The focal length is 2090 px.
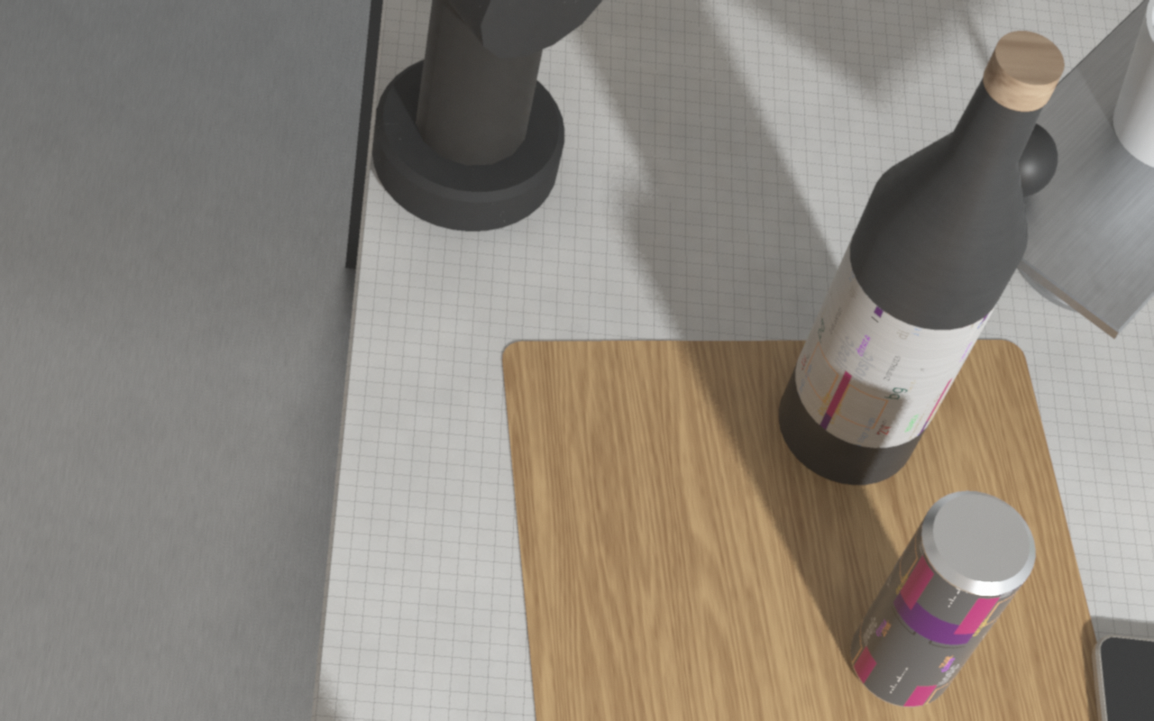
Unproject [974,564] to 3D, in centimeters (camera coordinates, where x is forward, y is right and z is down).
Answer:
(93.6, 17.8, 9.1)

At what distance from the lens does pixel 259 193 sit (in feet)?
7.54

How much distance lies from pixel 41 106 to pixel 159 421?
0.43 metres

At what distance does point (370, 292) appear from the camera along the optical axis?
3.706 feet

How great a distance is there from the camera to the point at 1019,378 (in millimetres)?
1162

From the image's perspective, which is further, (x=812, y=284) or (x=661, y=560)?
(x=812, y=284)

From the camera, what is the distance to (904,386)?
102.5cm

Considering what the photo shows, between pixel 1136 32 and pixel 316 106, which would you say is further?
pixel 316 106

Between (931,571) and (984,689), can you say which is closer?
(931,571)

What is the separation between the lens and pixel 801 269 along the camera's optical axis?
1.18 metres

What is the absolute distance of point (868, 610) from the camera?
1.03 meters

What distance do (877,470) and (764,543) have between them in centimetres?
7.3

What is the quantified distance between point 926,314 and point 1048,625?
0.21 m

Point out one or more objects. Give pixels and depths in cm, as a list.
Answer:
- can (942, 597): 94.6 cm

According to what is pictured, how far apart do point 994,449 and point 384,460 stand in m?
0.33

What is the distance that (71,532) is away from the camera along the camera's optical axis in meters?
2.05

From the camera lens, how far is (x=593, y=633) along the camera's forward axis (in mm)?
1039

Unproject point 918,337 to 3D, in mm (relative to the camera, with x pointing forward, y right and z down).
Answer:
(989, 161, -11)
